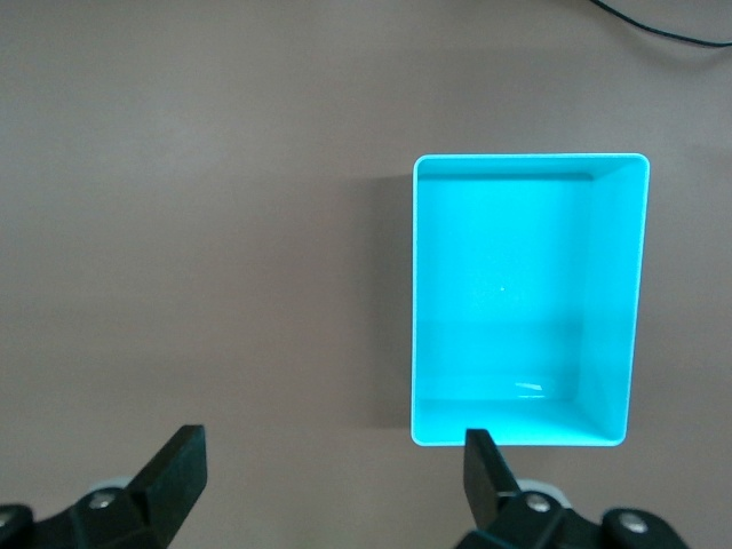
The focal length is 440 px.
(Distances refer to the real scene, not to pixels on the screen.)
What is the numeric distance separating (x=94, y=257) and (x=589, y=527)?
0.632 metres

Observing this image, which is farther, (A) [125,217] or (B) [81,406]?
(B) [81,406]

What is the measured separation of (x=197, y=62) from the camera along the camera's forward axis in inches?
21.18

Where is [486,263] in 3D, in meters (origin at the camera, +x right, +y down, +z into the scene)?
(0.150, -0.016, 0.566)

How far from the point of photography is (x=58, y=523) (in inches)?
4.07

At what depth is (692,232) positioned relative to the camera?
554mm

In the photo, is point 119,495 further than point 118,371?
No

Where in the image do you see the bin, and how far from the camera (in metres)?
(611, 296), 0.517 metres

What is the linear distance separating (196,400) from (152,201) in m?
0.271

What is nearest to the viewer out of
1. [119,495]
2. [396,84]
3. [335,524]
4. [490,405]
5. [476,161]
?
[119,495]

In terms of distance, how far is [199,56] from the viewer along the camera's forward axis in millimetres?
537

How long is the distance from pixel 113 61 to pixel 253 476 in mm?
570

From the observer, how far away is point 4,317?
0.588m

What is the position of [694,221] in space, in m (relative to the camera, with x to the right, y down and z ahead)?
(0.411, -0.069, 0.552)

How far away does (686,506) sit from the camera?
605 mm

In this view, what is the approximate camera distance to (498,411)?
566 mm

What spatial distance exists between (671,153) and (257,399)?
61.6cm

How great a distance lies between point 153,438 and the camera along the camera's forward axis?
60.9cm
